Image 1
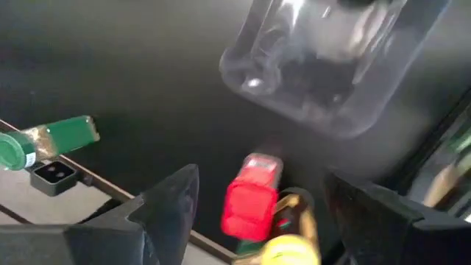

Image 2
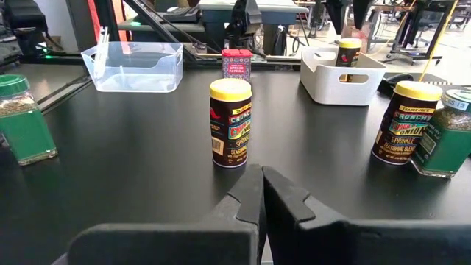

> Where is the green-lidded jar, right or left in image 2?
left
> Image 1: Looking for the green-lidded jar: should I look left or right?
left
